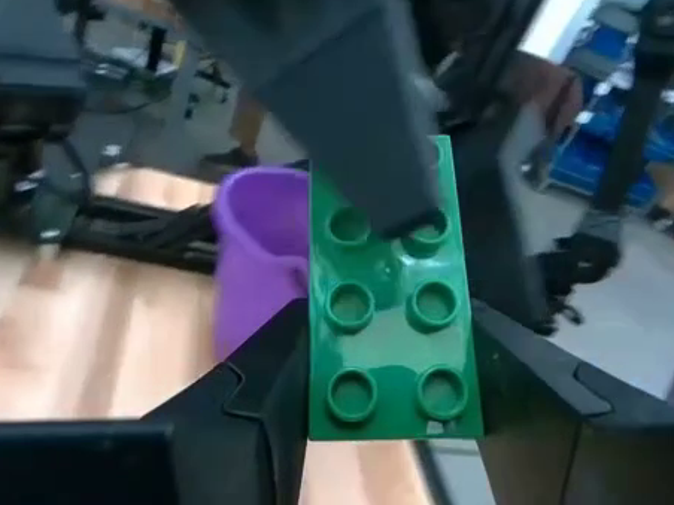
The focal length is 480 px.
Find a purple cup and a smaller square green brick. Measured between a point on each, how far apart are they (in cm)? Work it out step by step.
Purple cup: pixel (261, 204), depth ~ 41.2 cm
Smaller square green brick: pixel (394, 383), depth ~ 8.7 cm
Difference in the image plane ~ 9.9 cm
Depth difference = 41.2 - 8.7 = 32.5 cm
Total distance = sqrt(difference in the image plane**2 + depth difference**2) = sqrt(9.9**2 + 32.5**2) = 34.0 cm
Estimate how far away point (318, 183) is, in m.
0.101
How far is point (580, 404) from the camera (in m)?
0.061
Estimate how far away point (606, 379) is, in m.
0.068
